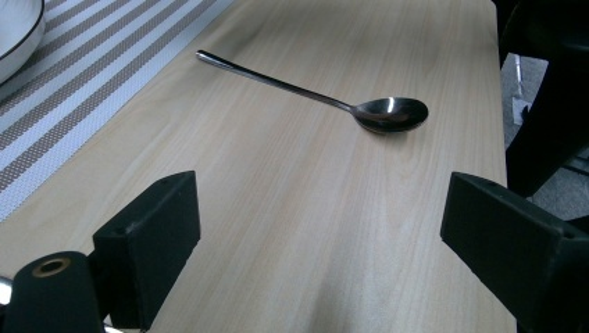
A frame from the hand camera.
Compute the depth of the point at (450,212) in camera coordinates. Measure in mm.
97 mm.
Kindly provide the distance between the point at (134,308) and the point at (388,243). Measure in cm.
13.8 cm.
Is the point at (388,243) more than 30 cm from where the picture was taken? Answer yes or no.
No.
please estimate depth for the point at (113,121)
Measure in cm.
20.0 cm.
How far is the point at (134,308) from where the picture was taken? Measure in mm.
63 mm.
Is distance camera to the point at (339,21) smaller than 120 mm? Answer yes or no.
No.
